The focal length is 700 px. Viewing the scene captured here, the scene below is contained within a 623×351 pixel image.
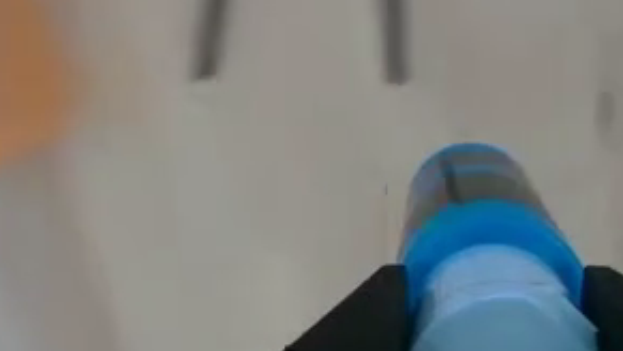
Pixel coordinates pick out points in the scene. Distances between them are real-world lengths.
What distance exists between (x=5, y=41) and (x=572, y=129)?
24.8 centimetres

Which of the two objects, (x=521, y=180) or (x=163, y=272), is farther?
(x=163, y=272)

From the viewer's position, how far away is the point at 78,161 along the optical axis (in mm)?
333

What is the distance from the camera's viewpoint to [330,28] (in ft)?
0.938

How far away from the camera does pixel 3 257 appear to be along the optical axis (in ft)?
1.171

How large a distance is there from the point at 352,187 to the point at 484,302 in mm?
213

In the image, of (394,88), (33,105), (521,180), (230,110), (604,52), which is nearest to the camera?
(521,180)

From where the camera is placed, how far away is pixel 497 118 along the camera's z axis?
0.276 meters

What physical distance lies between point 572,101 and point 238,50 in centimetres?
14.0

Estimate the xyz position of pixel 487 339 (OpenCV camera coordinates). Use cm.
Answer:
(2.3, 2.1, 8.7)

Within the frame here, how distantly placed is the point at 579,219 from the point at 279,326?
0.144 m

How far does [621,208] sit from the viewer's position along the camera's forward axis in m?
0.270

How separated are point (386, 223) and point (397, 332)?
8.54 inches

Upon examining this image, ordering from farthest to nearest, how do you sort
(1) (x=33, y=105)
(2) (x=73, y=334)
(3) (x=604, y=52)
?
(2) (x=73, y=334) → (1) (x=33, y=105) → (3) (x=604, y=52)

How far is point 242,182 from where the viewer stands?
31.3 centimetres

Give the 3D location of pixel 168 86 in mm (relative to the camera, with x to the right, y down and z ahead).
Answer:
(-60, -38, 312)

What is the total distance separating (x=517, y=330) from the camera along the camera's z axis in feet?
0.284

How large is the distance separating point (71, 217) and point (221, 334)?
0.088 metres

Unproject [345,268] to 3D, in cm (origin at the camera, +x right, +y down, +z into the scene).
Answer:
(1.6, 4.1, 31.0)

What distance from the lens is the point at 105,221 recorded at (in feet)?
1.105

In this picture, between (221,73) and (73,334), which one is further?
(73,334)

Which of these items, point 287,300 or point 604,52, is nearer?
point 604,52

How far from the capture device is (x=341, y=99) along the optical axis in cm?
29.2
